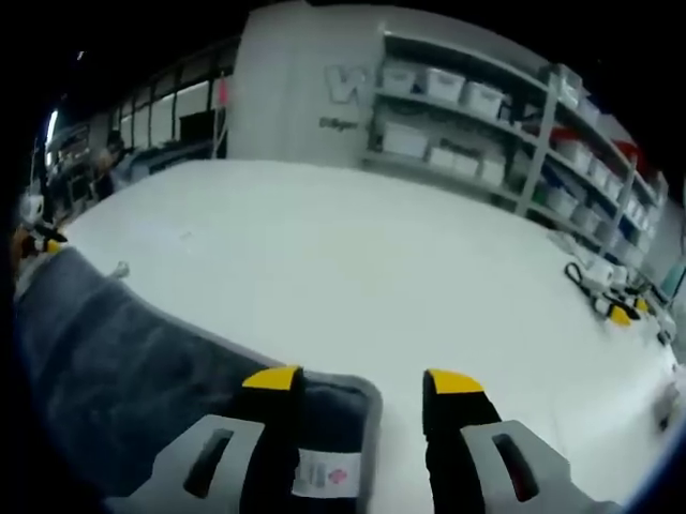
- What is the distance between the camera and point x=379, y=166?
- approx. 219.7 centimeters
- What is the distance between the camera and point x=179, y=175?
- approx. 57.9 centimeters
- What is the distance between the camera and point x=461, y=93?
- approx. 126.1 centimeters
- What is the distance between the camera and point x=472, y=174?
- approx. 179.1 centimeters
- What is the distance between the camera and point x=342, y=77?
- approx. 174.6 centimeters
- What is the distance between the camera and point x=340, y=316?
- approx. 20.5 centimeters
